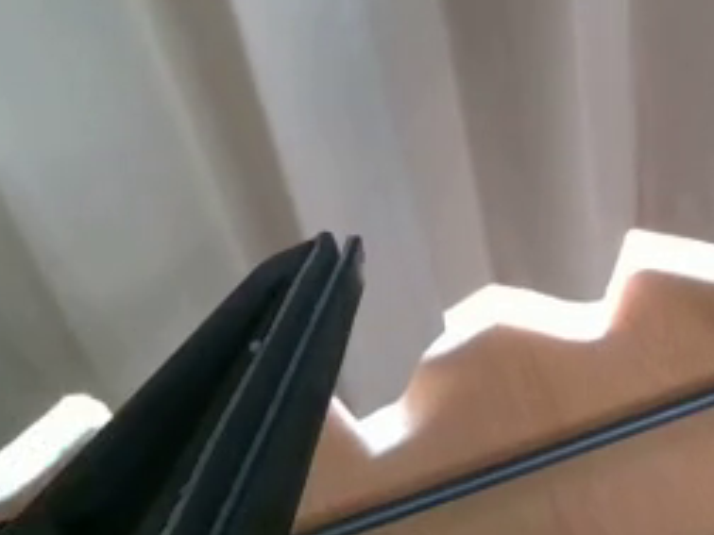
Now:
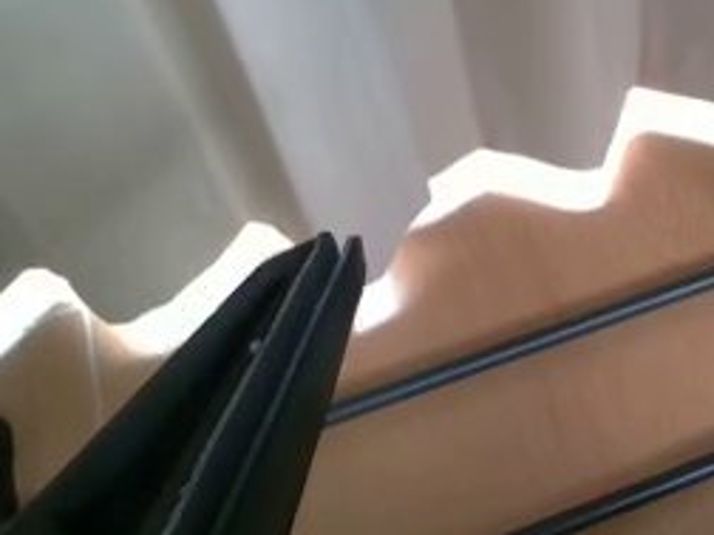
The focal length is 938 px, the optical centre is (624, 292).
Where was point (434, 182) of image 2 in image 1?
[449, 314]
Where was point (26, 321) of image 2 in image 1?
[63, 444]
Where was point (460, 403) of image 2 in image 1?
[469, 517]
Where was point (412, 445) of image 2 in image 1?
out of view
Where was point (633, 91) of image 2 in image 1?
[631, 233]
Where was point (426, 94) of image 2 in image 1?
[444, 231]
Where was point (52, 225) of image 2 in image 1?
[103, 344]
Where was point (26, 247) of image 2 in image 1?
[72, 373]
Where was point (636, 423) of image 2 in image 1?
[636, 533]
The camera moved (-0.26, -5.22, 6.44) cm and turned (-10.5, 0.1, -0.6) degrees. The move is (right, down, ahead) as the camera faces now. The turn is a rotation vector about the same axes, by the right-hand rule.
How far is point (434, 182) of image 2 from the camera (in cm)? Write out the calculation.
Same point in image 1: (449, 314)
Lens distortion: small
Without the rotation = (449, 314) rotated by (10.5, -0.1, 0.6) degrees = (446, 139)
Disparity in y = 139 - 182 = -43 px
Pixels from centre = 139 - 292 = -153 px
Depth = (focal length × move down - pixels from centre × move ahead) / disparity = (938 × (-5.22) - (-153) × 6.44) / (-43) = (-4896.36 - (-985.32)) / (-43) = -3911.04 / (-43) = 91.0 cm
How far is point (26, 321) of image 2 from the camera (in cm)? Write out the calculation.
Same point in image 1: (63, 444)
Lens distortion: small
Without the rotation = (63, 444) rotated by (10.5, -0.1, 0.6) degrees = (67, 265)
Disparity in y = 265 - 321 = -56 px
Pixels from centre = 265 - 292 = -27 px
Depth = (focal length × move down - pixels from centre × move ahead) / disparity = (938 × (-5.22) - (-27) × 6.44) / (-56) = (-4896.36 - (-173.88)) / (-56) = -4722.48 / (-56) = 84.3 cm
